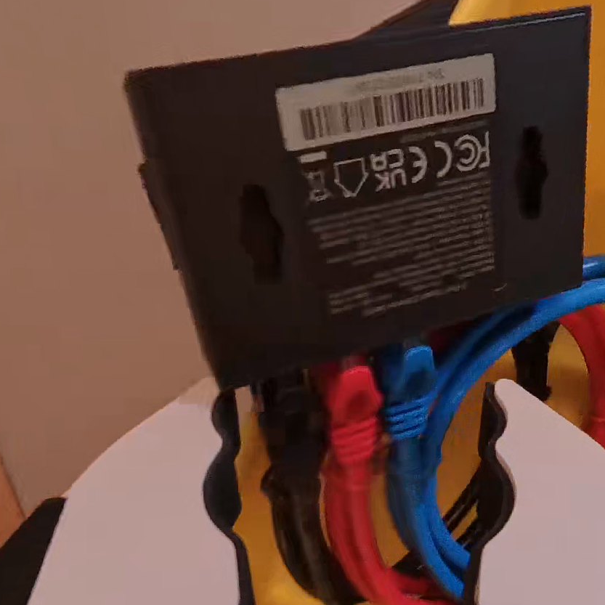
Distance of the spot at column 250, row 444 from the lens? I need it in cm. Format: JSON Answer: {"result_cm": 14.6}
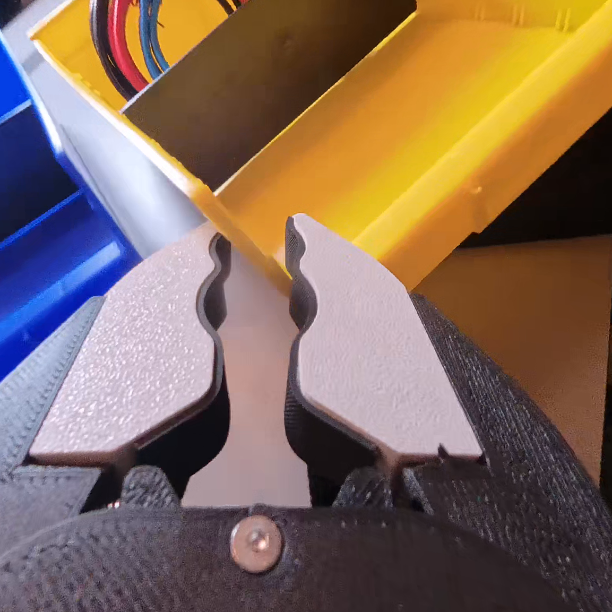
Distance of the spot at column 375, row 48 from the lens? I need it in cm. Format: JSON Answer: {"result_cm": 25.1}
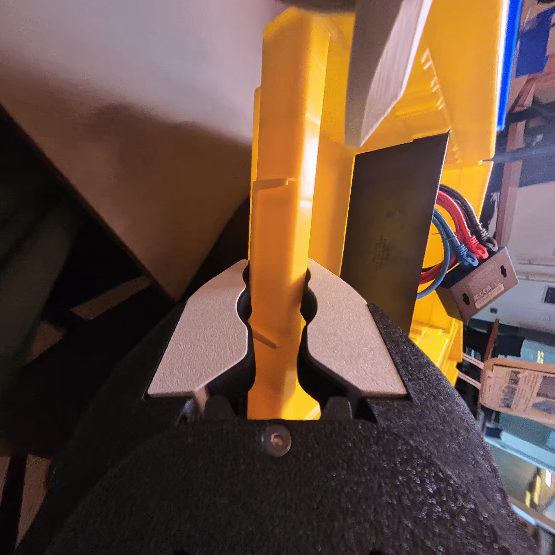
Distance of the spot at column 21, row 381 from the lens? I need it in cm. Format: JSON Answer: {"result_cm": 17.0}
